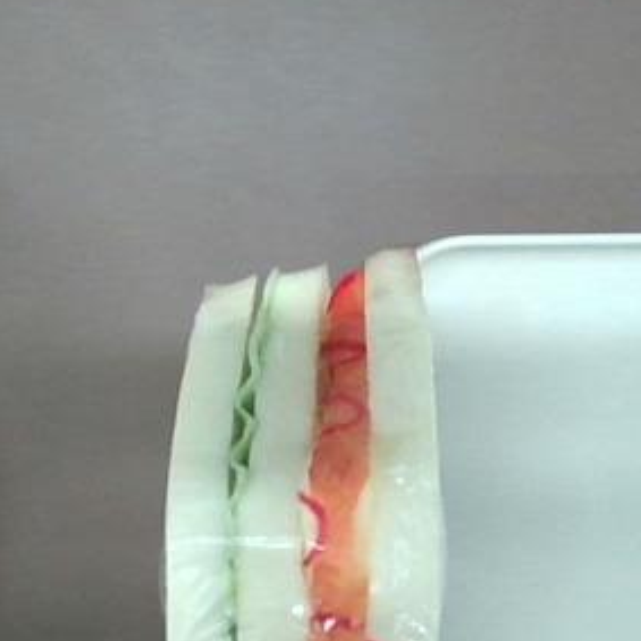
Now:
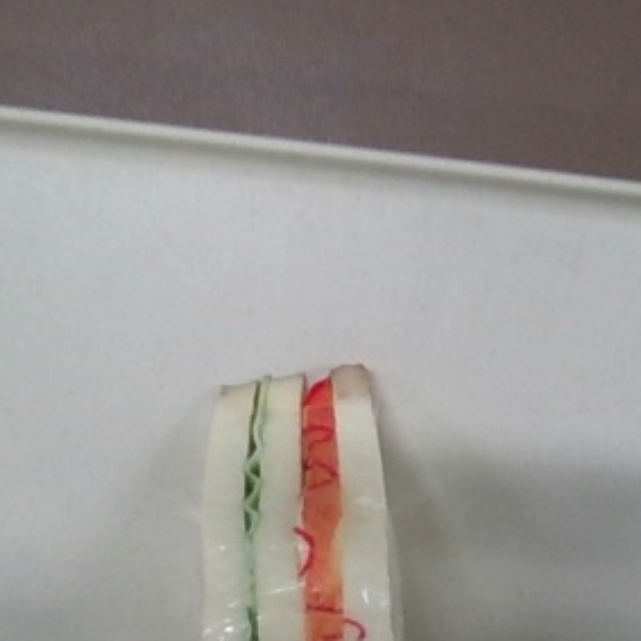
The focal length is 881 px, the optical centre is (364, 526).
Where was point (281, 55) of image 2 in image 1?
out of view
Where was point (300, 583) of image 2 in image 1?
moved
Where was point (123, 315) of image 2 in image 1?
[633, 386]
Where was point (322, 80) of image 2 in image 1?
out of view
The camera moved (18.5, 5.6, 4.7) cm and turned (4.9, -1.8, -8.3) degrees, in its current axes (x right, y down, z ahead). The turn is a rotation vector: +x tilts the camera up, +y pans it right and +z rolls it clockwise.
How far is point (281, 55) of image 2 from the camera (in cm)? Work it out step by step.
Match in image 1: out of view, so can't triangulate
Estimated depth ≈ 25.0 cm
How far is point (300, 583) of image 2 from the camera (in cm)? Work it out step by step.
Match in image 1: it moved, so can't triangulate
Estimated depth ≈ 22.3 cm
